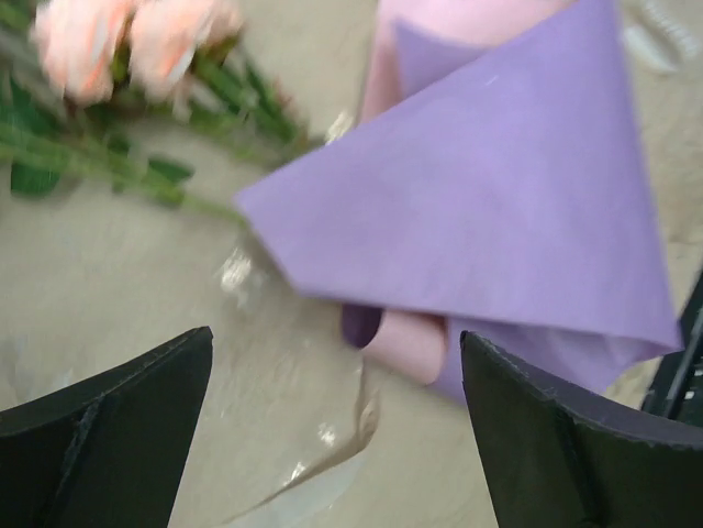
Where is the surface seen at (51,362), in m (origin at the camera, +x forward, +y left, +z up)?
(0.274, 0.199, -0.061)

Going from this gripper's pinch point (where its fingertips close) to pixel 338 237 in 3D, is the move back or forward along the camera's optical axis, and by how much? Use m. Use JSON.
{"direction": "forward", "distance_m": 0.081}

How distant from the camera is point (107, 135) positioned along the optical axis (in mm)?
269

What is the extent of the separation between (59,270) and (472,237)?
26.7 cm

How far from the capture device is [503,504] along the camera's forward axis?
0.105 meters

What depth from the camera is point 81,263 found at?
11.11 inches

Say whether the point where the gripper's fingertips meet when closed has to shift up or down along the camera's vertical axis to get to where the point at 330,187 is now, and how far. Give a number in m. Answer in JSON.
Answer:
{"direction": "up", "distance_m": 0.067}

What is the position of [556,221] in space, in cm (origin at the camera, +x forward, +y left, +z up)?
(27.9, -13.0, 3.0)

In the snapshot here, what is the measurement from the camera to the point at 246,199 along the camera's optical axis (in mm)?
210

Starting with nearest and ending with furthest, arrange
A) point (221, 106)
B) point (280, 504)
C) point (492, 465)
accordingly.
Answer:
point (492, 465) < point (221, 106) < point (280, 504)

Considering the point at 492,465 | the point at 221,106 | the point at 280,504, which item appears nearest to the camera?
the point at 492,465

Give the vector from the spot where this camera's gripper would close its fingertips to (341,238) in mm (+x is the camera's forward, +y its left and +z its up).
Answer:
(81, 1, 40)

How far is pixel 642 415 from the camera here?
0.078m

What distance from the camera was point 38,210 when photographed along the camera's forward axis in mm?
278

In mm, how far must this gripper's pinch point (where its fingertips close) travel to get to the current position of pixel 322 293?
77

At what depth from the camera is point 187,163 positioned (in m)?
0.303

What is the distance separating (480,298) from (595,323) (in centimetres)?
8.9

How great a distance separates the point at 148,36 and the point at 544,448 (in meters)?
0.265

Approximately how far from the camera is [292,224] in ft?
0.712

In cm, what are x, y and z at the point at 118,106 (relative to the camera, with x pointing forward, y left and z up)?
(26.9, 15.3, 10.2)

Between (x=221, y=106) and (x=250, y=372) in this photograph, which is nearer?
(x=221, y=106)

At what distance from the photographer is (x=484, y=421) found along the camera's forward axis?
0.119 metres

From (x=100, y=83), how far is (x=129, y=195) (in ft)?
0.258

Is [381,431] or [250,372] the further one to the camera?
[381,431]

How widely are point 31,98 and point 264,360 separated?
21.5cm

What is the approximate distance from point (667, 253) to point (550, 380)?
1.325 ft
